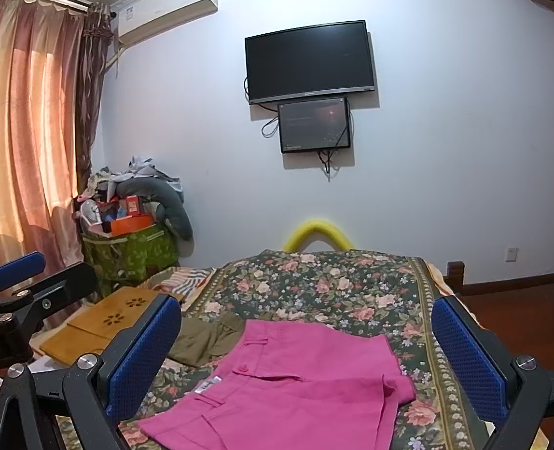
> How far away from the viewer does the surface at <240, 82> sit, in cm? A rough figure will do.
169
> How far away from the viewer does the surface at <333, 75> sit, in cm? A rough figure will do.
146
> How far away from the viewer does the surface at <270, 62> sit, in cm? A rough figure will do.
154
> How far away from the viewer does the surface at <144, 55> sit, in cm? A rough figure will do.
185
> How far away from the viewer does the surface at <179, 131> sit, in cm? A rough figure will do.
189
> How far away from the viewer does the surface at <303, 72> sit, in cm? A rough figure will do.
150
